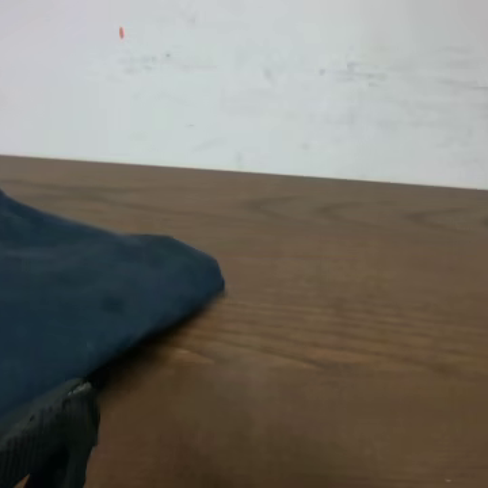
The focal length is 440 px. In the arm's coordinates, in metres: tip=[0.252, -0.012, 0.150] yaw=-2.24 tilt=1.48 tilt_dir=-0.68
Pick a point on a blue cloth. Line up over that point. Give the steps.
Blue cloth: pixel (19, 293)
Spot straight below the gripper: below the picture
Gap right in the picture: about -0.157 m
Gap up in the picture: about 0.137 m
Picture right, in the arm's axes = (cos(yaw), sin(yaw)) = (cos(-2.24), sin(-2.24)) = (-0.620, -0.784)
Picture up, in the arm's axes = (-sin(yaw), cos(yaw)) = (0.784, -0.620)
Move = gap right * picture right + gap up * picture up = -0.157 * (-0.620, -0.784) + 0.137 * (0.784, -0.620) = (0.205, 0.038) m
Target = tip + move = (0.252, -0.012) + (0.205, 0.038) = (0.457, 0.026) m
Distance to move = sqrt(0.205^2 + 0.038^2) = 0.208 m
Lined up to begin with (within 0.02 m)? 0.208 >= 0.02, so no
